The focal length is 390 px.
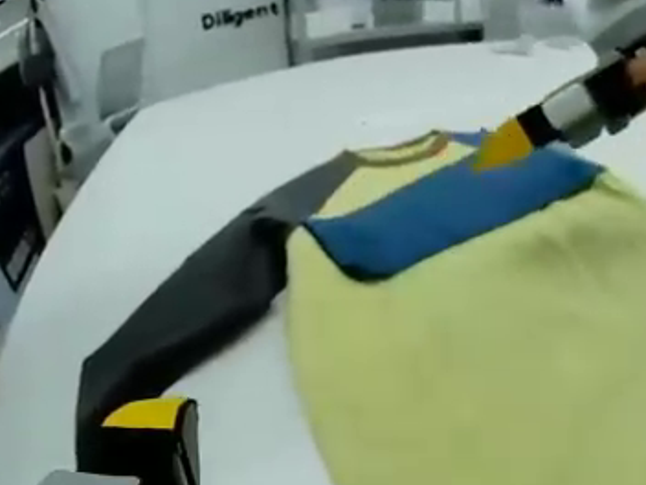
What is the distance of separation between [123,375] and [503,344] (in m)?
0.247

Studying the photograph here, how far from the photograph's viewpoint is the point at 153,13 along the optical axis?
6.845 feet

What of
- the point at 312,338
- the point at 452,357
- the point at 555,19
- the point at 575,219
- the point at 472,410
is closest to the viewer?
the point at 472,410

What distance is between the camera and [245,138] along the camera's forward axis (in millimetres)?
580

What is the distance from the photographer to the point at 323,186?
400 mm

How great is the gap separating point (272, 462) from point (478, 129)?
0.460m

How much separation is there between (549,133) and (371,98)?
1.552ft

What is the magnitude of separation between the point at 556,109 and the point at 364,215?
18.2 centimetres

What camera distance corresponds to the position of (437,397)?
0.192 meters

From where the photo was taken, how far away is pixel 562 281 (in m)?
0.233

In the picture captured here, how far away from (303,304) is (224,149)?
14.54 inches

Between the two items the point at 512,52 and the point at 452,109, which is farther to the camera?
the point at 512,52

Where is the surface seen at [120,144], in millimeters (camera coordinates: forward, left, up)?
(733, 444, 192)

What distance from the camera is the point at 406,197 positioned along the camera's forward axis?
1.152 ft

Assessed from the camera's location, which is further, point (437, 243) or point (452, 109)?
point (452, 109)

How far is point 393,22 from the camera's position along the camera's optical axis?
252.8 cm

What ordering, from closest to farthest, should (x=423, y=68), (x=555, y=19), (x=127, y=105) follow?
1. (x=423, y=68)
2. (x=555, y=19)
3. (x=127, y=105)

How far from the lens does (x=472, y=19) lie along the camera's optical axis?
2099mm

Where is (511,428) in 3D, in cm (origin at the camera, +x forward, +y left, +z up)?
(16.5, -8.9, -9.7)

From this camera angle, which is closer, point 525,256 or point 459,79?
point 525,256

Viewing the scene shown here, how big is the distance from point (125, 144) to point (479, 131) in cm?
68.0

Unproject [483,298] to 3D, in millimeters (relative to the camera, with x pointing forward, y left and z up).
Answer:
(239, -104, -38)

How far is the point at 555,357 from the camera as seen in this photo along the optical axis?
189 millimetres
